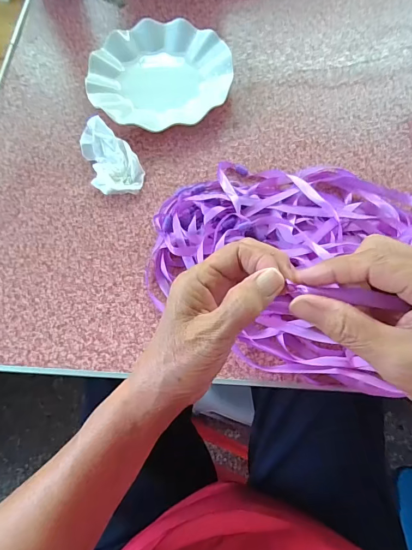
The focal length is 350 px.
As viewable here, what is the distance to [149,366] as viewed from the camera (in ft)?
0.759

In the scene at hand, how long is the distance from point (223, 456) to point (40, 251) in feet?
2.704

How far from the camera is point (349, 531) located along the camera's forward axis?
0.402 meters

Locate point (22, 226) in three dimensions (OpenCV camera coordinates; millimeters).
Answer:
(-207, -55, 397)

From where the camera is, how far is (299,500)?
415 mm

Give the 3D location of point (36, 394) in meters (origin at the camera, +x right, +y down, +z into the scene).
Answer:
(-0.490, 0.344, 1.012)

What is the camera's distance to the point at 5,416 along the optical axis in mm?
991

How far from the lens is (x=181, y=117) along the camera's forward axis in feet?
1.407

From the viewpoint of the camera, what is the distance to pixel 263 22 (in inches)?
20.27

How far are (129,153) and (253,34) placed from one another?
10.71 inches

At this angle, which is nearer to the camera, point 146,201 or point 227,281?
point 227,281

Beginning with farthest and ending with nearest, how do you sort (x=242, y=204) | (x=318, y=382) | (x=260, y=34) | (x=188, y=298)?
(x=260, y=34) → (x=242, y=204) → (x=318, y=382) → (x=188, y=298)

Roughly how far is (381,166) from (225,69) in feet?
0.765

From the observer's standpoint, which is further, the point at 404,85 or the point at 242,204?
the point at 404,85

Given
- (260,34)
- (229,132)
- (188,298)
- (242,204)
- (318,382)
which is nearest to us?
(188,298)

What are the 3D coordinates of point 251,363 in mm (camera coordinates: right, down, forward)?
(44, 86, 341)

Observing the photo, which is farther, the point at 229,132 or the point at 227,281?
the point at 229,132

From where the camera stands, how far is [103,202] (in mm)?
409

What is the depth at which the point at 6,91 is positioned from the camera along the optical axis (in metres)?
0.462

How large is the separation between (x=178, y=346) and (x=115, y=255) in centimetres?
19.5

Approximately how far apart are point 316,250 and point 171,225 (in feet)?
0.496

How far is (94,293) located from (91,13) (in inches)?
17.03

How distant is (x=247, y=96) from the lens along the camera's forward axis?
1.521 feet
